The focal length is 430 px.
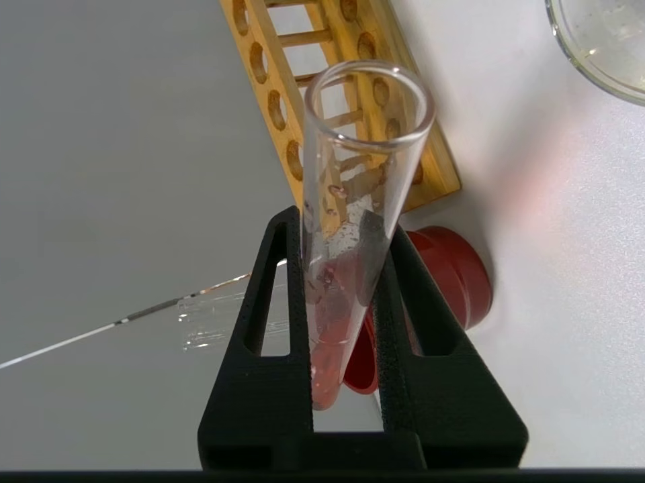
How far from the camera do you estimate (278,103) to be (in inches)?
9.56

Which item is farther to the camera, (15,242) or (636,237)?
(15,242)

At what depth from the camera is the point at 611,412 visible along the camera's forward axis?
222 mm

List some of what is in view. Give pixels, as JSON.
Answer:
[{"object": "slim red-tinted glass tube", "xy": [350, 221]}]

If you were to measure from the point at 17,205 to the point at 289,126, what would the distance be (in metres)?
0.28

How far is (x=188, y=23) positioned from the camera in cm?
43.8

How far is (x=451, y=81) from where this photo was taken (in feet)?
0.78

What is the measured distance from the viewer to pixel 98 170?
15.09 inches

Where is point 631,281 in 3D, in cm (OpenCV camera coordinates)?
(13.2, 1.7, 19.2)

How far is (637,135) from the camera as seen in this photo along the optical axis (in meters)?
0.17

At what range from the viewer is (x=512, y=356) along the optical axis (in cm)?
26.7

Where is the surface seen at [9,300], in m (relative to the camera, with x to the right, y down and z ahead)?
(-0.260, 0.049, 0.343)

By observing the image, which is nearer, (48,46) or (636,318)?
(636,318)

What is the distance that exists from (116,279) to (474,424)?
370 millimetres

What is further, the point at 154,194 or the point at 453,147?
the point at 154,194

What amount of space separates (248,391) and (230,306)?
34.5 centimetres

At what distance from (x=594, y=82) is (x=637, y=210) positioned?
0.07 metres

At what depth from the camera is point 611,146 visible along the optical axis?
0.595 ft
